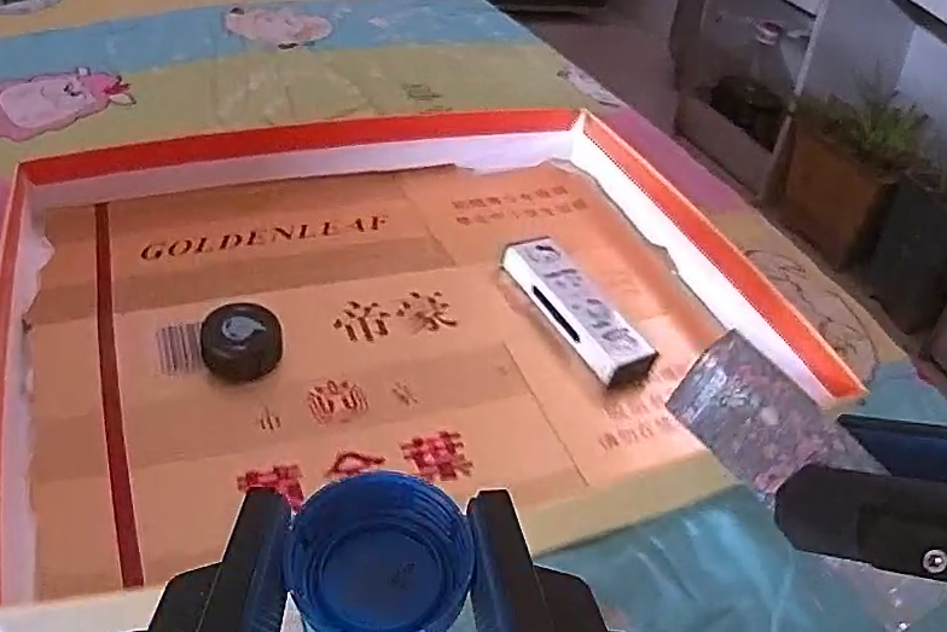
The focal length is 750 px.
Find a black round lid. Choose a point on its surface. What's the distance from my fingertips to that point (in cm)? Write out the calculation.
Where the fingertips would meet: pixel (382, 511), depth ≈ 13.1 cm
Black round lid: pixel (242, 342), depth ≈ 25.9 cm
Ahead = object depth − fingertip depth = 25.9 − 13.1 = 12.8 cm
Right of the fingertips ≈ -4.9 cm
Down from the fingertips ≈ -2.6 cm
Total distance = √(ahead² + right² + down²) = √(12.8² + (-4.9)² + (-2.6)²) = 14.0 cm
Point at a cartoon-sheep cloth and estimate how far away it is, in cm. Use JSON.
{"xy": [278, 34], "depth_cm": 54.5}
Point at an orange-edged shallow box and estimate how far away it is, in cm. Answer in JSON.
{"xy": [0, 409], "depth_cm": 21.8}
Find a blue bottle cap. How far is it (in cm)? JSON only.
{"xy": [383, 584], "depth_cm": 11.5}
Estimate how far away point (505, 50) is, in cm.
55.5
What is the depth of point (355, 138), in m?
0.364
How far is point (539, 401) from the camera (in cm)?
26.7
